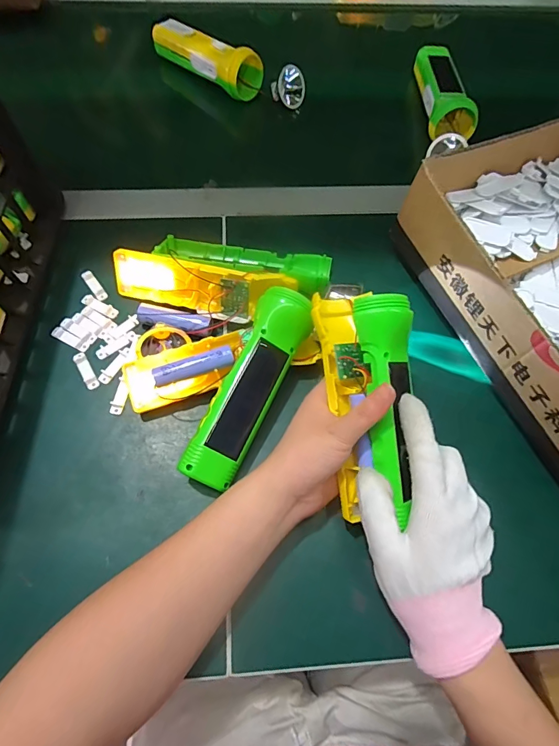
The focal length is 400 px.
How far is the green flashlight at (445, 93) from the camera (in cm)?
50.1
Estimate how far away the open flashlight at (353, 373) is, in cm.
28.0
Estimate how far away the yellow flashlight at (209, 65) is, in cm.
51.7
